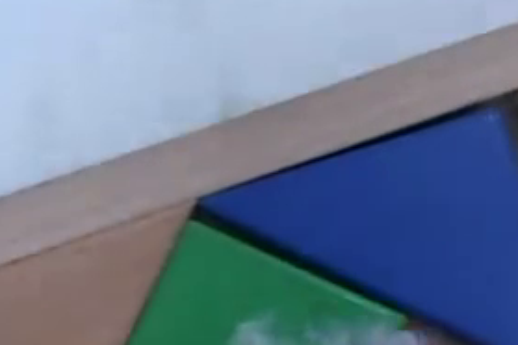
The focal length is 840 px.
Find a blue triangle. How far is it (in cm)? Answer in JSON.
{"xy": [416, 217], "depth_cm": 11.4}
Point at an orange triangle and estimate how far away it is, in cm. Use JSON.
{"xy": [49, 316], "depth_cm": 11.2}
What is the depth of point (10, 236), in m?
0.111
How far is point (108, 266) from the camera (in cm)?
11.2
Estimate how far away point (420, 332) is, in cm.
11.6
